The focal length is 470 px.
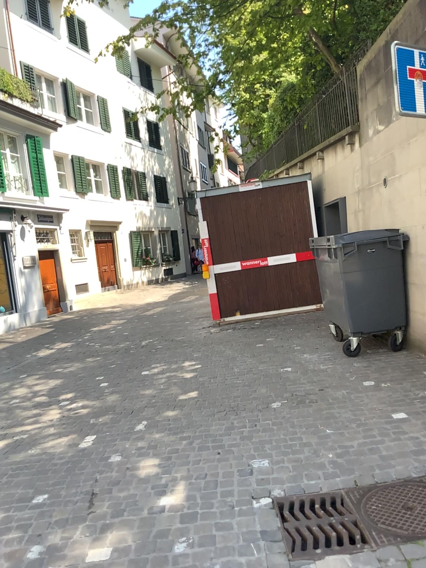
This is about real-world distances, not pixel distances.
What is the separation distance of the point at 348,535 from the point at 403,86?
3.23 m

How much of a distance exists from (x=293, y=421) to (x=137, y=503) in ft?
4.52

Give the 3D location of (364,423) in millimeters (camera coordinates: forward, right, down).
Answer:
(3344, 1061, 1000)

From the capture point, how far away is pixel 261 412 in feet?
12.6

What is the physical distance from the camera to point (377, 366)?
460cm

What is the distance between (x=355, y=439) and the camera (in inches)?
123

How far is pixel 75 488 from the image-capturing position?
295 cm

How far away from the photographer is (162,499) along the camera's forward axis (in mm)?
2684

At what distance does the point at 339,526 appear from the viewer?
2.27 meters

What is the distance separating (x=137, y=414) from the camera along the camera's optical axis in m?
4.19

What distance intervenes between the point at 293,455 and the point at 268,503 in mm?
566

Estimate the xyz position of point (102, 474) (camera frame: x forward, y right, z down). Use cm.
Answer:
(309, -73, 126)

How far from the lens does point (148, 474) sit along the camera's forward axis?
300 centimetres

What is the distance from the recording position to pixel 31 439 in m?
3.93

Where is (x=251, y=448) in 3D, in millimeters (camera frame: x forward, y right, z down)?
(3213, 250, 1127)
